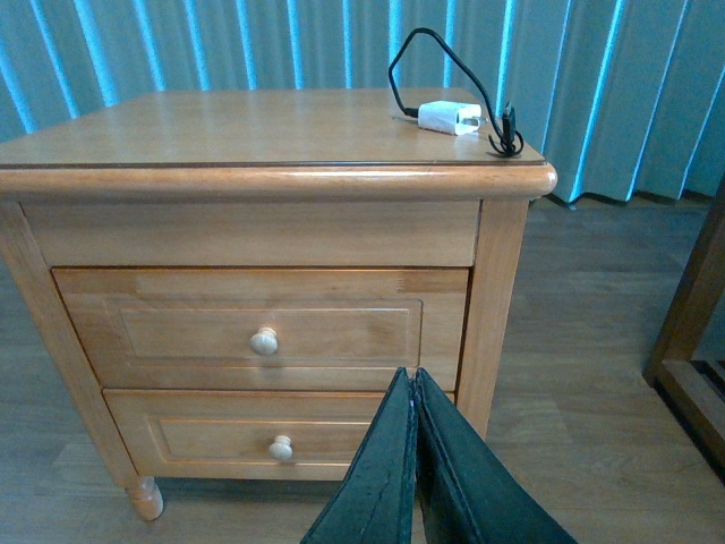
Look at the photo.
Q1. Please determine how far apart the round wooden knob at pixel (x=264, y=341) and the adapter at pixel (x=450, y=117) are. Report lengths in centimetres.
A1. roughly 26.1 cm

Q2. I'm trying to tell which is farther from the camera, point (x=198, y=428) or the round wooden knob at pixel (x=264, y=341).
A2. point (x=198, y=428)

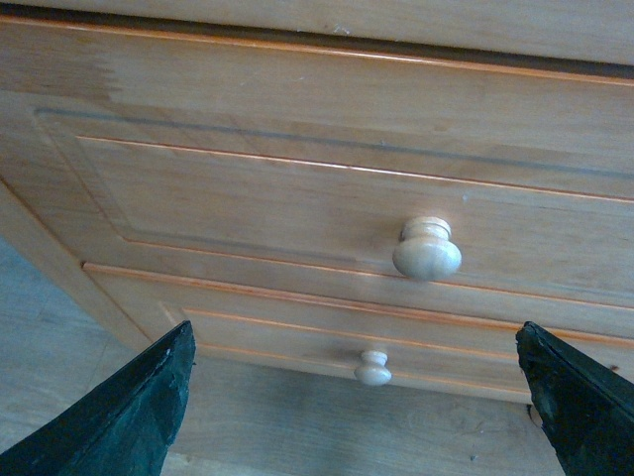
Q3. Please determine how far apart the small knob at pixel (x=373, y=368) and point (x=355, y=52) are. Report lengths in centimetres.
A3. roughly 21.7 cm

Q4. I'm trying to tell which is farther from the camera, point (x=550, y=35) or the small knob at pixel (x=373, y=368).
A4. the small knob at pixel (x=373, y=368)

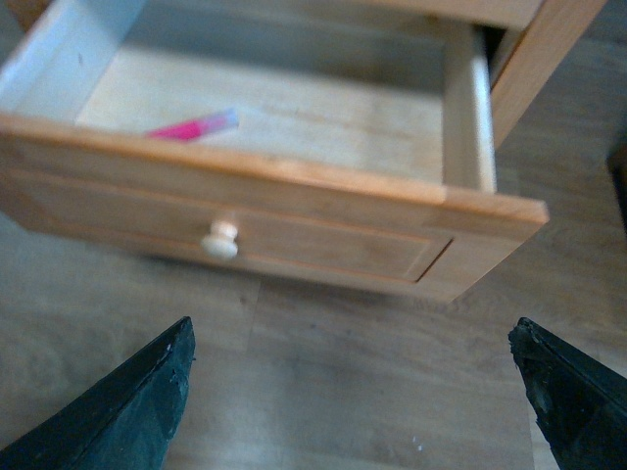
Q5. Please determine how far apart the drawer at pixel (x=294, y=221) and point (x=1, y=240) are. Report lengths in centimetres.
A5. roughly 59.7 cm

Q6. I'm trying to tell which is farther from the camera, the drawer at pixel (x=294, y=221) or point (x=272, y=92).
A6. point (x=272, y=92)

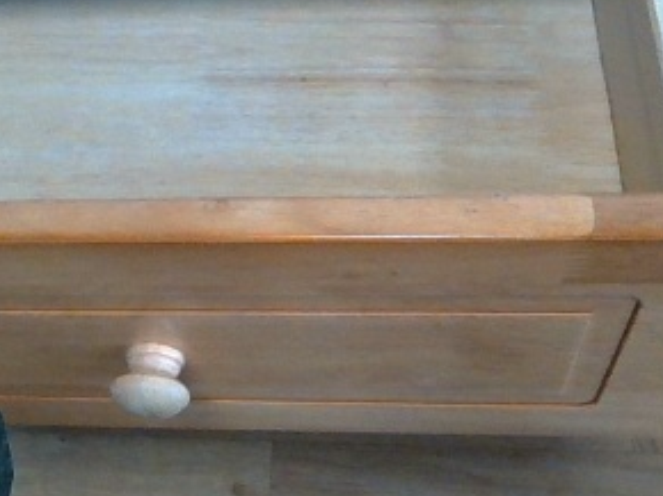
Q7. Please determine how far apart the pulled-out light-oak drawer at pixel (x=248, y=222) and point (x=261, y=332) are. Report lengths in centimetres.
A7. roughly 5.3 cm

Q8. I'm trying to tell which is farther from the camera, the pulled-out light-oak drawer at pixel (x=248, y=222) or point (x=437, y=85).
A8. point (x=437, y=85)

